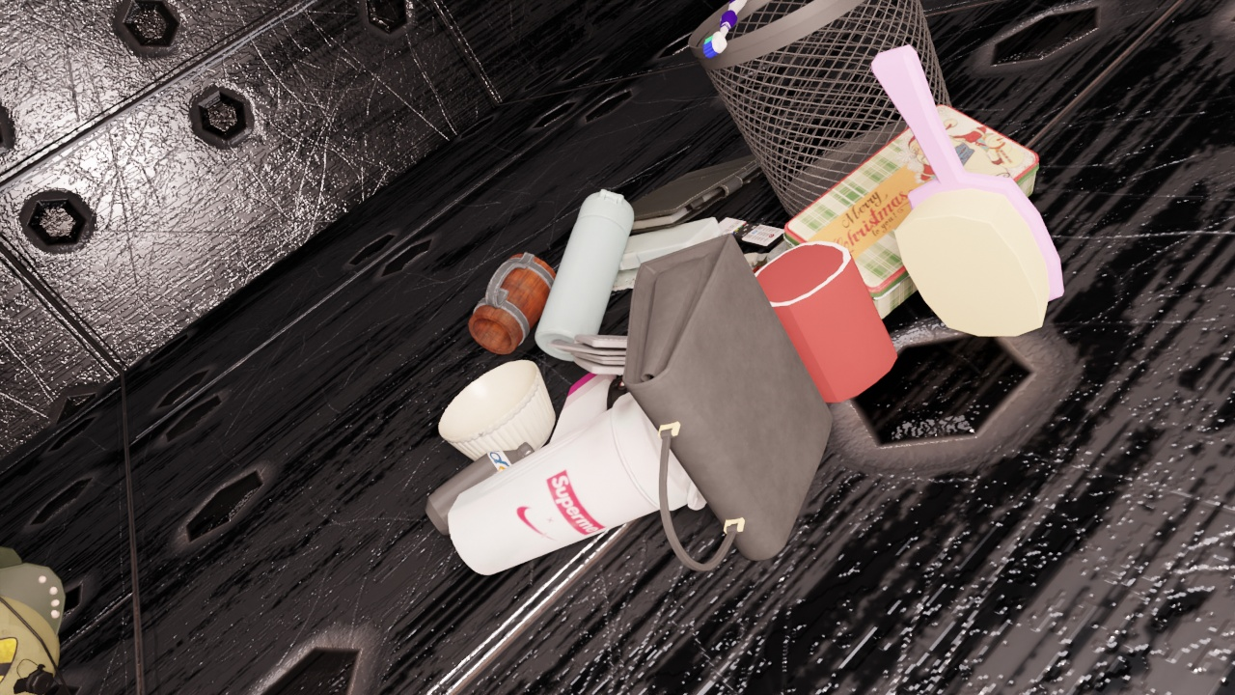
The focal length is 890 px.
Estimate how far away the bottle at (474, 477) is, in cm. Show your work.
Edges: (436, 530), (526, 443)
Real size across the view: about 11.5 cm
Size in the image = sqrt((526 - 436)^2 + (530 - 443)^2) = 125 px
Depth = focal length * real size / size in the image = 890 * 11.5 / 125 = 81.9 cm
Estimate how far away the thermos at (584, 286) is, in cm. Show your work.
Edges: (616, 193), (557, 358)
Real size across the view: about 20.0 cm
Size in the image = sqrt((616 - 557)^2 + (358 - 193)^2) = 175 px
Depth = focal length * real size / size in the image = 890 * 20.0 / 175 = 101.7 cm
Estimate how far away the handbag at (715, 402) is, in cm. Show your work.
Edges: (688, 247), (773, 557)
Real size across the view: about 20.8 cm
Size in the image = sqrt((773 - 688)^2 + (557 - 247)^2) = 321 px
Depth = focal length * real size / size in the image = 890 * 20.8 / 321 = 57.7 cm
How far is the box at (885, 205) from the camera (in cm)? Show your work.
Edges: (869, 291), (1034, 152)
Real size across the view: about 18.9 cm
Size in the image = sqrt((1034 - 869)^2 + (291 - 152)^2) = 216 px
Depth = focal length * real size / size in the image = 890 * 18.9 / 216 = 77.9 cm
